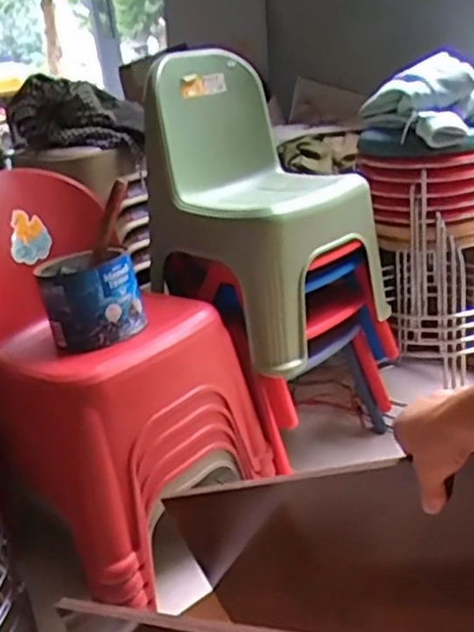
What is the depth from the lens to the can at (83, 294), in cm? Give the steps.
Opposite edges: (78, 252), (106, 346)
Actual size across the line of sight ≈ 16.1 cm
Size in pixels = √((106 − 78)² + (346 − 252)²) = 98 px
Focal length ≈ 670 px
Distance = focal length × actual size ÷ size in pixels = 670 × 16.1 ÷ 98 = 110.1 cm
